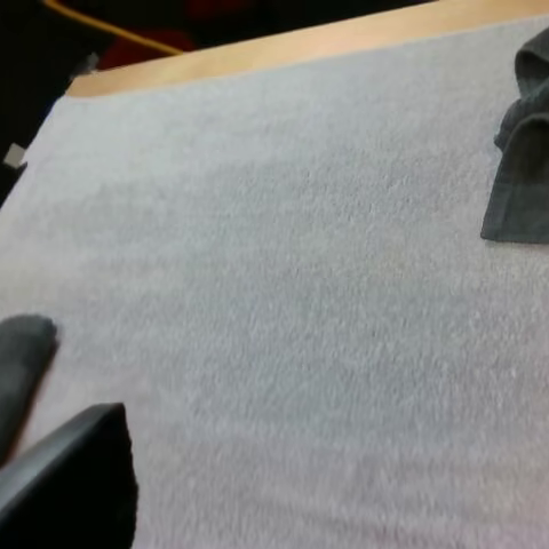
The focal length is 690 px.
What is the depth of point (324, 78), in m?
0.695
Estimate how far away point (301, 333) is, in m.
0.526
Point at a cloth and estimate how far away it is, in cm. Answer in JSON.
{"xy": [7, 353], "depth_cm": 60.0}
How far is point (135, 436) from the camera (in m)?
0.540
